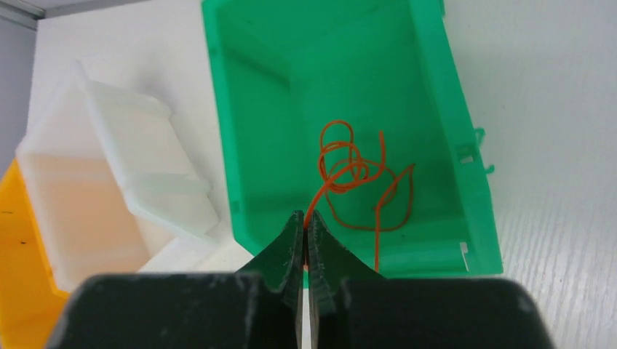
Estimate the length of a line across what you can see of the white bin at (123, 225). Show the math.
True span ≈ 13.6 cm
Opposite edges: (29, 196), (183, 149)
Span in the image = √((183 - 29)² + (196 - 149)²) = 161 px
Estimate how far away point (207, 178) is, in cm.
28.4
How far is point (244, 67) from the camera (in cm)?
19.3
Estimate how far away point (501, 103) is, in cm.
18.1
